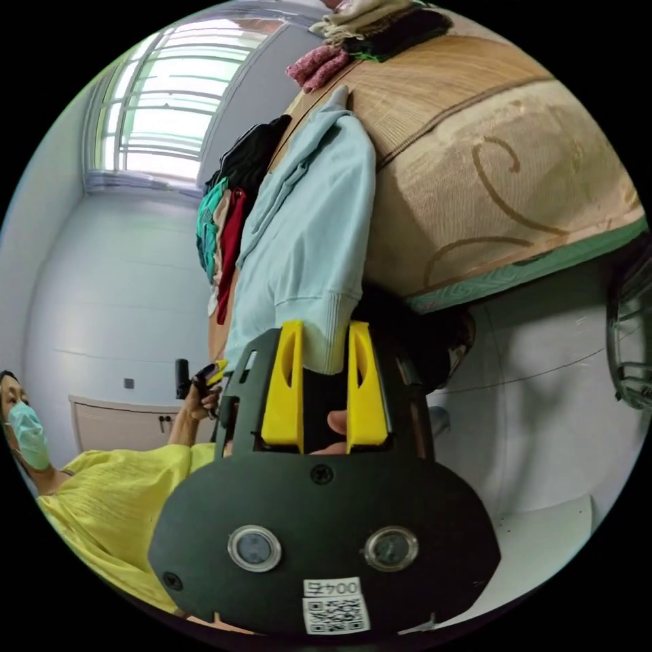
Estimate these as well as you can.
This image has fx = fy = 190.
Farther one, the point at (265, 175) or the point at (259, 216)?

The point at (265, 175)

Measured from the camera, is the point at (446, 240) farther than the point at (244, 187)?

Nope

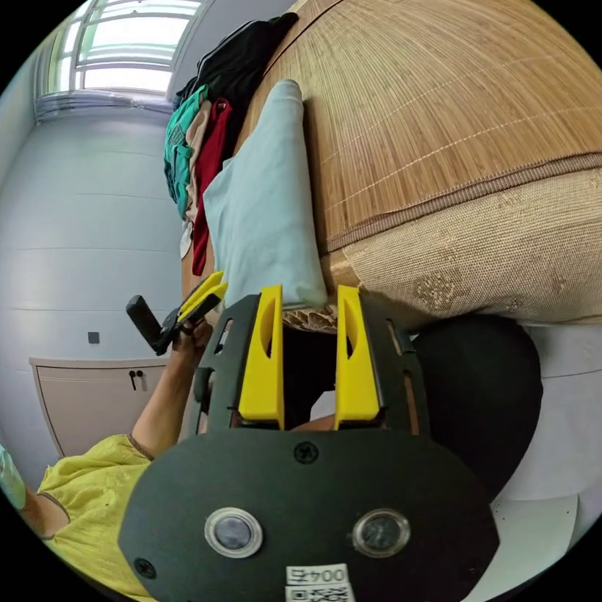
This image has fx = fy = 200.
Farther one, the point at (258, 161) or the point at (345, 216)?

The point at (258, 161)

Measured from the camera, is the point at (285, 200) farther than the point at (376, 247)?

Yep

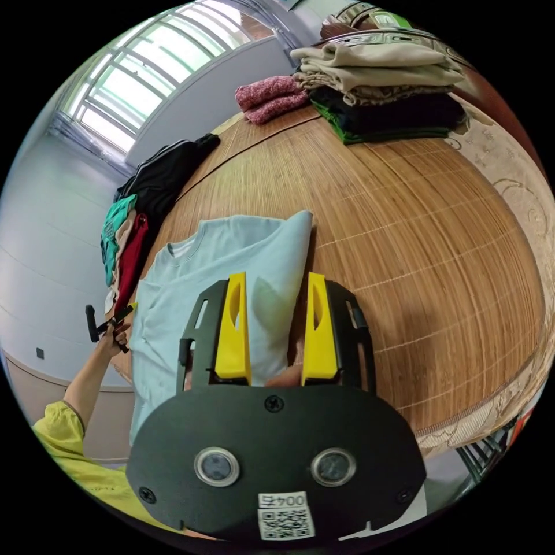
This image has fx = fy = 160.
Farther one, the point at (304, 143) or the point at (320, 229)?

The point at (304, 143)

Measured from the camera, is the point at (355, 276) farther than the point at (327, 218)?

Nope

